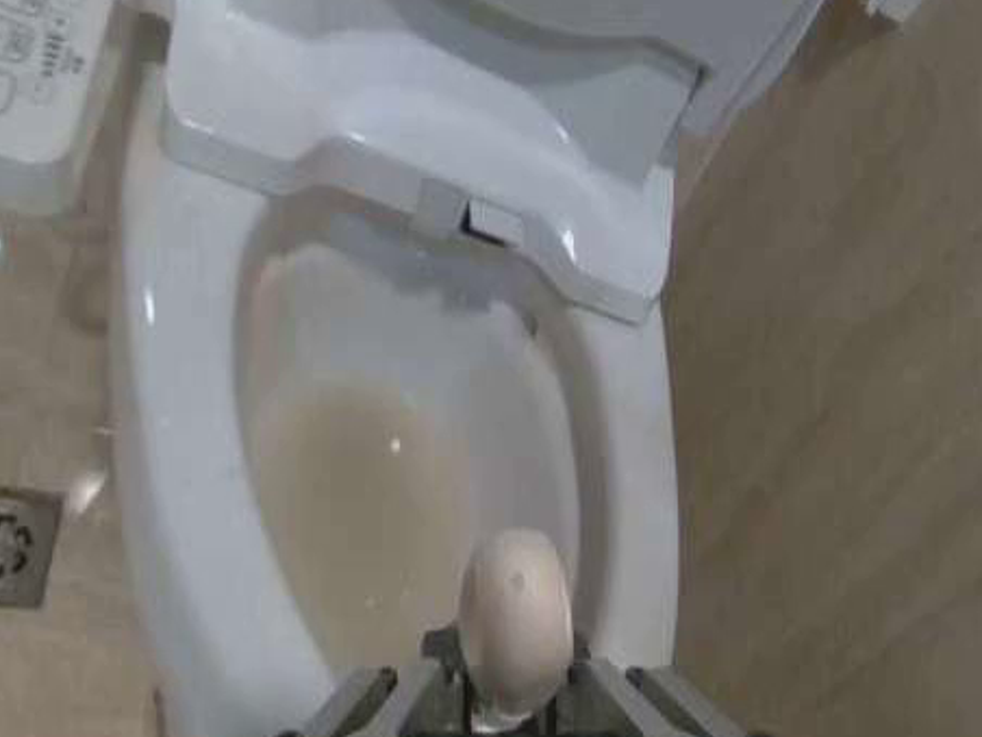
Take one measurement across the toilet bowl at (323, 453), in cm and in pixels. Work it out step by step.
Actual size ≈ 37.5 cm
Edge pixels: (119, 468), (669, 430)
Size in pixels = √((669 − 119)² + (468 − 430)²) = 551 px
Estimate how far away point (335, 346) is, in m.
0.602
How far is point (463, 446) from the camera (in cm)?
60.8
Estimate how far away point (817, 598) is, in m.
0.749
